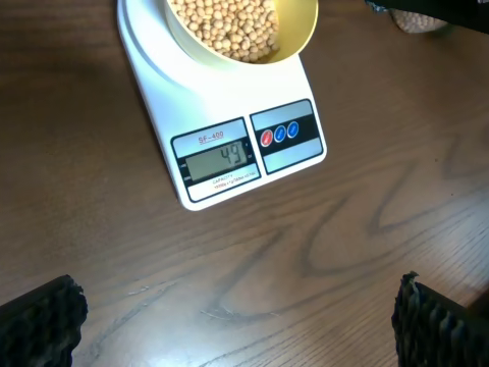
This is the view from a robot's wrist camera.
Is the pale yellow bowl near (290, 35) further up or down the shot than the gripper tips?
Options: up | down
up
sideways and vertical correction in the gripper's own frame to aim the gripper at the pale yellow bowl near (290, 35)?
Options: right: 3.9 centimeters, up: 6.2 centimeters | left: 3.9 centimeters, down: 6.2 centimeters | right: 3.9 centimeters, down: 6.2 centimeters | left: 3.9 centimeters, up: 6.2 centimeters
right: 3.9 centimeters, up: 6.2 centimeters
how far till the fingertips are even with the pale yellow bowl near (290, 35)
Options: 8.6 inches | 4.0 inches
8.6 inches
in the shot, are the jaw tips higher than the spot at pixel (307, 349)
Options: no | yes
yes
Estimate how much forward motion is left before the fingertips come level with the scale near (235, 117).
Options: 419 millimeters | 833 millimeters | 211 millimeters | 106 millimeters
211 millimeters
